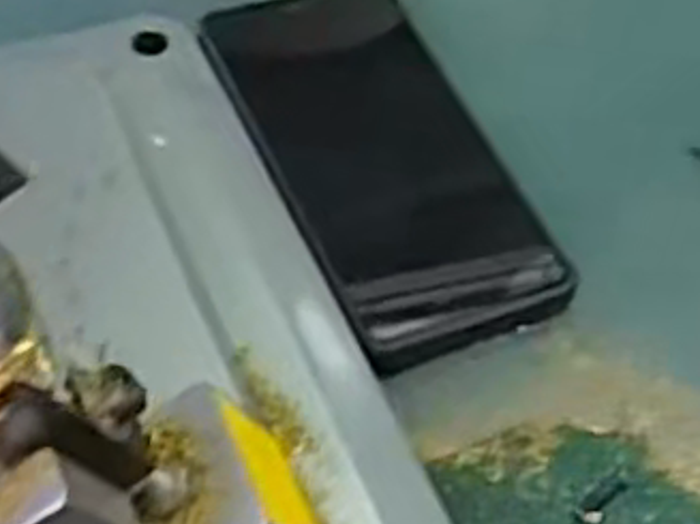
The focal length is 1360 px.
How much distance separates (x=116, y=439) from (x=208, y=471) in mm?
45

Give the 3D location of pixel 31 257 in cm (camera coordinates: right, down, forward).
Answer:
(-9.2, -0.1, 39.8)

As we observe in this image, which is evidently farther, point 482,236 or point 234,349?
point 482,236

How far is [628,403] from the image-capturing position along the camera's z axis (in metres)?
0.426

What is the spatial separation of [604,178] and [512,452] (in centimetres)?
11.8

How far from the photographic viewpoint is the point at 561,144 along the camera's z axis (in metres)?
0.490

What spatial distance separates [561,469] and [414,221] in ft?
0.326

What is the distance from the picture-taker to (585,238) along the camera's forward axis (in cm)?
46.4

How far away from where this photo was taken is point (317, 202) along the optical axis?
18.07 inches

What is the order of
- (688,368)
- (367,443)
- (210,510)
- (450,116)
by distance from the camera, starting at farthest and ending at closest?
(450,116), (688,368), (367,443), (210,510)

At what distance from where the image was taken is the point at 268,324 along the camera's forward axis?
1.346ft

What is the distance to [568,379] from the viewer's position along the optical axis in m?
0.431

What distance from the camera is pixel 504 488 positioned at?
40.6 centimetres

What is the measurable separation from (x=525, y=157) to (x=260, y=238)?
10.8 cm

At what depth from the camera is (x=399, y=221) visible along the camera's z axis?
17.97 inches

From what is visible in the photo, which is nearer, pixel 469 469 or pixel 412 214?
pixel 469 469

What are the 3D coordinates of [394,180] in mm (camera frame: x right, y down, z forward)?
(16, -28, 471)

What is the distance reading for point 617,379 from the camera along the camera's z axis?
431 mm

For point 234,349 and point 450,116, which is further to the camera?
point 450,116

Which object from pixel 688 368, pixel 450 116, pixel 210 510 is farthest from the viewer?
pixel 450 116

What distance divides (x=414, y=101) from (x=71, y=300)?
0.164 meters

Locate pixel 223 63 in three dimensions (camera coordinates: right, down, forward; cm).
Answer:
(-4.6, -7.3, 50.3)

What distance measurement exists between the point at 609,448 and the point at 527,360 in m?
0.040
